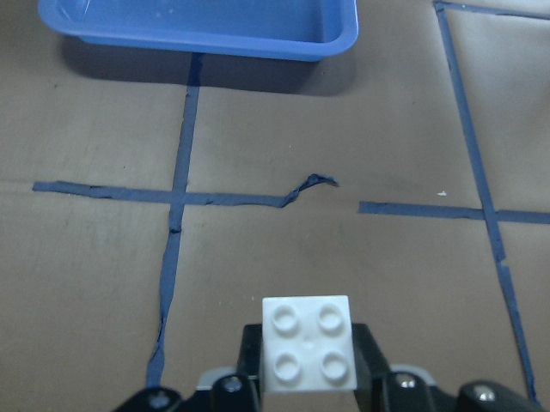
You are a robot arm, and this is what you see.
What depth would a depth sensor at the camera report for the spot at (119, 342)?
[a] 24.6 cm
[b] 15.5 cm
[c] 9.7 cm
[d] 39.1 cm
a

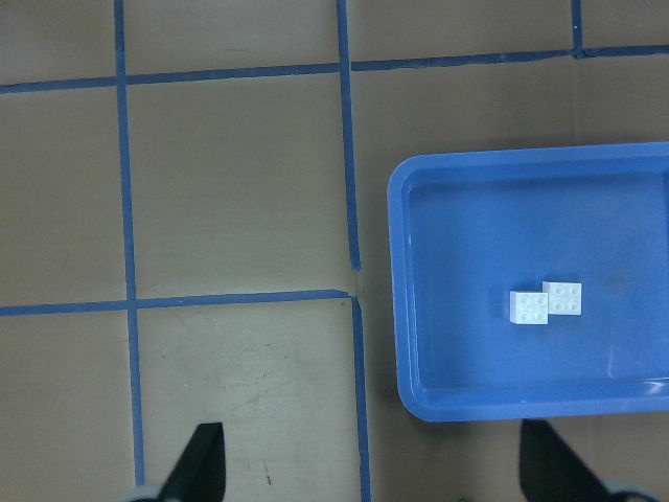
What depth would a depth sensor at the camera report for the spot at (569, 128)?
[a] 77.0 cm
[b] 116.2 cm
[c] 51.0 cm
c

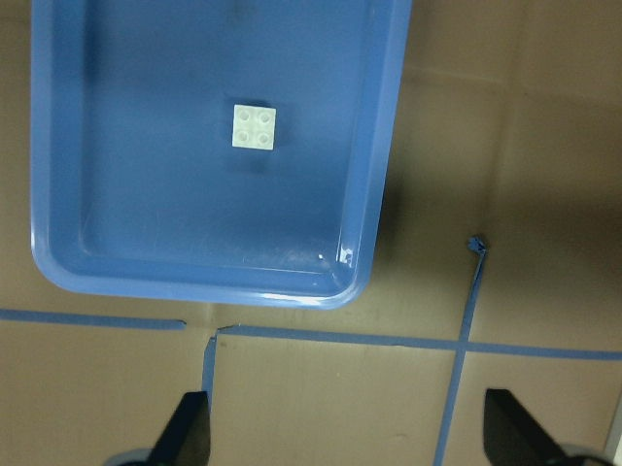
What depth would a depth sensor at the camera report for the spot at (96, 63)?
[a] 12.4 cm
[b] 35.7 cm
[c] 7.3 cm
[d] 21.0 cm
b

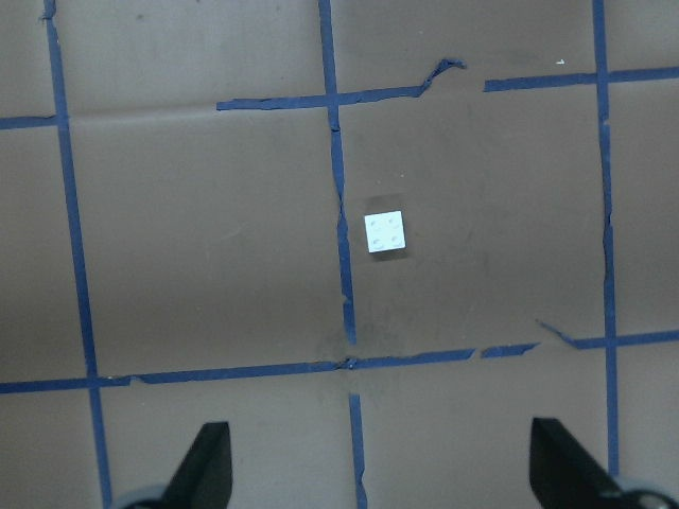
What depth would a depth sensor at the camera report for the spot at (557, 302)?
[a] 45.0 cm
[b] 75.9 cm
a

